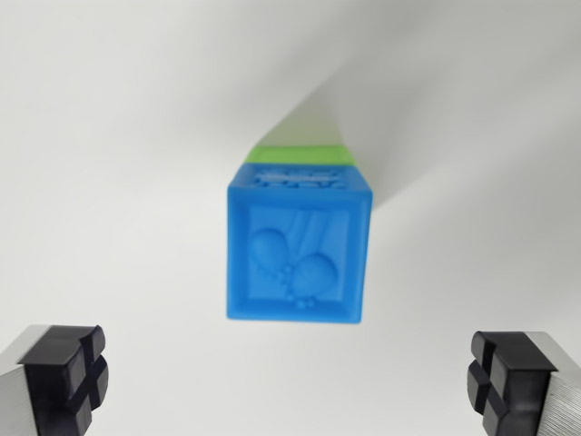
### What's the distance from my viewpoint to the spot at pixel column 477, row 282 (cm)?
29.2 centimetres

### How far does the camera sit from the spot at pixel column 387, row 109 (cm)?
26.0 centimetres

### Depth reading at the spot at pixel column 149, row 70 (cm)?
25.5 centimetres

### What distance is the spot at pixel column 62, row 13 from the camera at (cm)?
24.7 centimetres

